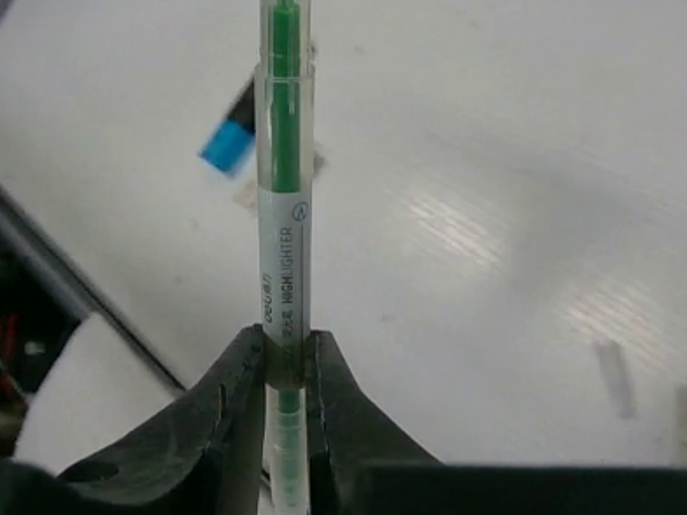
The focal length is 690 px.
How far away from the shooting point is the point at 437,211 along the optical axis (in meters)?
0.384

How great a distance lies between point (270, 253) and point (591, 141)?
0.888 feet

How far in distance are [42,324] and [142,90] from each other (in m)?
0.200

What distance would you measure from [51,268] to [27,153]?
0.136 m

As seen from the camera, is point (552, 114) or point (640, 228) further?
point (552, 114)

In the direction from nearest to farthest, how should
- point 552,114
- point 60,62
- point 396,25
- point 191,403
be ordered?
point 191,403 < point 552,114 < point 396,25 < point 60,62

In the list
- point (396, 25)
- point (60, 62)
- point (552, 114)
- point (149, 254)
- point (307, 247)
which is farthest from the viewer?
point (60, 62)

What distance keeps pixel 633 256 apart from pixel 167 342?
292 mm

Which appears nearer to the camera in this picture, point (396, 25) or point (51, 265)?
point (396, 25)

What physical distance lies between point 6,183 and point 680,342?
1.809 feet

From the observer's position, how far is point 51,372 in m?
0.500

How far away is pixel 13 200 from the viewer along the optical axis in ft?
1.933

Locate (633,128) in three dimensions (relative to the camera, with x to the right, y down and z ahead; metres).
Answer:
(0.142, -0.063, 0.343)

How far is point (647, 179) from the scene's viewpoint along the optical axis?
333mm

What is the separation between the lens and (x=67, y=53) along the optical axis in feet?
1.994

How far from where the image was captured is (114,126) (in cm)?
54.6

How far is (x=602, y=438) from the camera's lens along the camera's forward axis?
0.313 meters

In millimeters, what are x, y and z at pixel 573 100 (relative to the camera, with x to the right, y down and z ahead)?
(119, -82, 362)

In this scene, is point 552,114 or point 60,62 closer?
point 552,114

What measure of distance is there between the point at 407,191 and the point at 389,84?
0.241 feet

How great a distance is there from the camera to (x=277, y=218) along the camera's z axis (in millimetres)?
123

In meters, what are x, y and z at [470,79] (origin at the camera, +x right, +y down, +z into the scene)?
(0.072, -0.102, 0.396)

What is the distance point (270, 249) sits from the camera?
126mm
